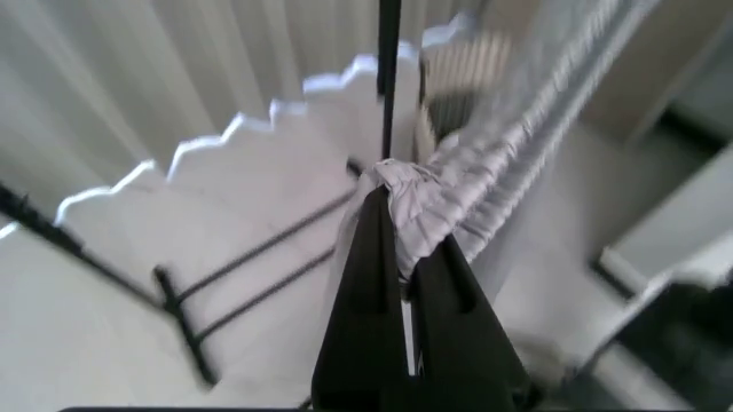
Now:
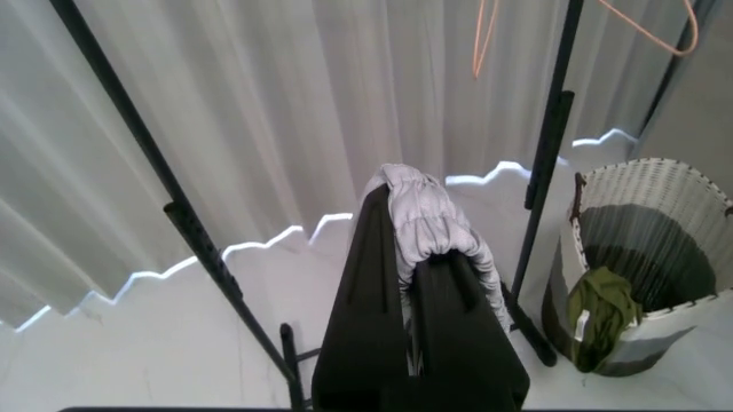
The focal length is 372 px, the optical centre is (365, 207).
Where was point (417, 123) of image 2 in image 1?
[259, 23]
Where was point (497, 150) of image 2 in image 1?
[350, 44]
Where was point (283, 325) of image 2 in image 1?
[156, 267]
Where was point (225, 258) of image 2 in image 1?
[61, 213]
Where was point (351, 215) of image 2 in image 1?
[212, 140]
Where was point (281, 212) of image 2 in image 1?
[120, 147]
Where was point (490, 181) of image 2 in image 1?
[349, 81]
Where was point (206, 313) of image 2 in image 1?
[55, 279]
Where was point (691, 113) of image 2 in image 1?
out of view
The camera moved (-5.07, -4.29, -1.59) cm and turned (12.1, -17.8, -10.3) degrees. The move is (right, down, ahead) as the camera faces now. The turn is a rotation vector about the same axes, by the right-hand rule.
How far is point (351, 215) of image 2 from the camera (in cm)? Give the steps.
In image 1: (212, 140)
Lens distortion: small
Corrected for the turn = (212, 140) rotated by (-12.1, 17.8, 10.3) degrees = (343, 207)
Shift in x = 343 - 351 = -8 px, too small to triangulate
Estimated depth ~ 158.1 cm
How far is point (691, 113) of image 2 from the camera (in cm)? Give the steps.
In image 1: out of view, so can't triangulate
Estimated depth ~ 135.9 cm
